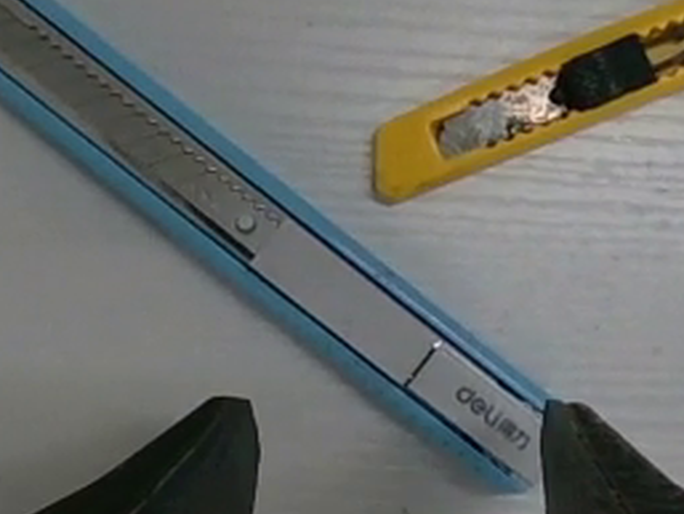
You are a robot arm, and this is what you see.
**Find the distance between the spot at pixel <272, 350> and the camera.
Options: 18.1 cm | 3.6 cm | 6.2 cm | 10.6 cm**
18.1 cm

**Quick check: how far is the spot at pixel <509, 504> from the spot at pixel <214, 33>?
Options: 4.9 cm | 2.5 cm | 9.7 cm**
9.7 cm

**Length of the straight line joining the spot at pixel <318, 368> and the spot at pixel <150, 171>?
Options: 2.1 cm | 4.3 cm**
4.3 cm

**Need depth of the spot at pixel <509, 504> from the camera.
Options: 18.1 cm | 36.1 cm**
18.1 cm

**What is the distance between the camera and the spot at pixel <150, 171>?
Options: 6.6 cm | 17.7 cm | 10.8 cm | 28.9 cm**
17.7 cm

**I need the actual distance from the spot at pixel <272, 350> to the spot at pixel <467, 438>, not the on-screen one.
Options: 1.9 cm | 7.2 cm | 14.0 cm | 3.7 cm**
3.7 cm

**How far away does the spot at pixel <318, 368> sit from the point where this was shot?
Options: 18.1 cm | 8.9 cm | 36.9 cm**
18.1 cm

